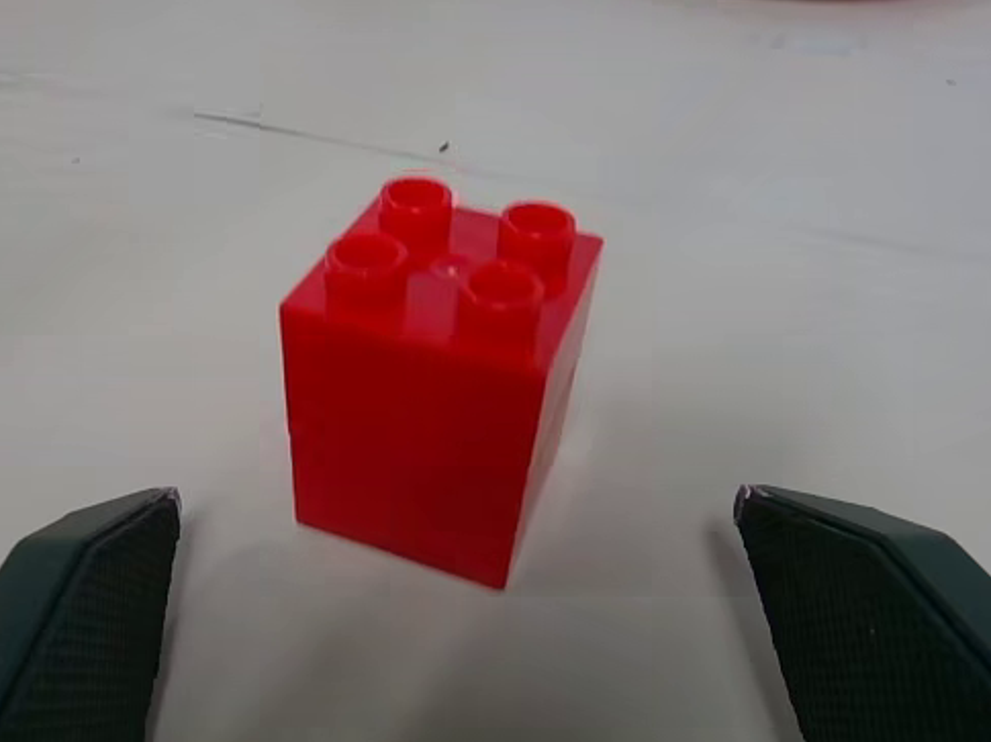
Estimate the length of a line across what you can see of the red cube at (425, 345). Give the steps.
True span: about 4.9 cm
Endpoints: (377, 549), (459, 207)
Span in pixels = sqrt((459 - 377)^2 + (549 - 207)^2) = 352 px
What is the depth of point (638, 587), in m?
0.111
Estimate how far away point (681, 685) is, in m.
0.100
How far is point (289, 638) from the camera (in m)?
0.105
